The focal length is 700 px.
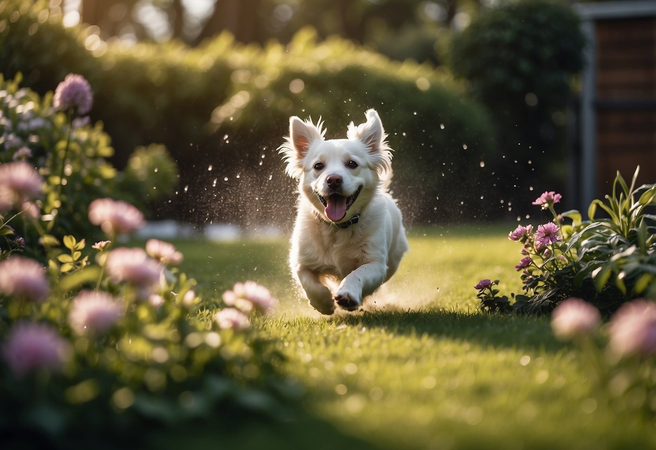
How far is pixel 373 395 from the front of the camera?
2568mm

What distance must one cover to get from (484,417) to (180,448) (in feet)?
3.22

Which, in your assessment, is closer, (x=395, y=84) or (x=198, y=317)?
(x=198, y=317)

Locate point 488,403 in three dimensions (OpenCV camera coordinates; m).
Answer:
(0.56, 0.62, 2.45)

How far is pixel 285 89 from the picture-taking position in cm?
1088

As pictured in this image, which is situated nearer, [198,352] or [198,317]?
[198,352]

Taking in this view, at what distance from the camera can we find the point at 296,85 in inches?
427

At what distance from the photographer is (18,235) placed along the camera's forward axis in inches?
200

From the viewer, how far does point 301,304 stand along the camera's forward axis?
5.69m

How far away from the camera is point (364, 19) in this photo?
128 feet

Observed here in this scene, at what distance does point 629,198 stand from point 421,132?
26.5 ft

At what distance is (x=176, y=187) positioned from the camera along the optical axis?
10734mm

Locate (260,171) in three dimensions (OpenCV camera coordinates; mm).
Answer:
(-737, -592, 7727)

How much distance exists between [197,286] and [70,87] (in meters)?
2.35

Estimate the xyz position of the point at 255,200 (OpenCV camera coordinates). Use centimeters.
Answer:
(-70, -24, 683)

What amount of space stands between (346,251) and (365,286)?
50cm

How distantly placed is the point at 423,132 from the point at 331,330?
8.70 metres

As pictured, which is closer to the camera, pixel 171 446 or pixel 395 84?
pixel 171 446

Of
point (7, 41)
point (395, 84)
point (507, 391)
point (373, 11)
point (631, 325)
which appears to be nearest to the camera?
point (631, 325)

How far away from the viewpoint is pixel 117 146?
442 inches

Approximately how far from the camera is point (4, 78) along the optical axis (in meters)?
8.22

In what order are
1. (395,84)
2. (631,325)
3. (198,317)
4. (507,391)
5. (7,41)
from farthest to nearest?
(395,84) > (7,41) > (198,317) > (507,391) > (631,325)

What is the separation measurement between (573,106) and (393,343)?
12.4 meters
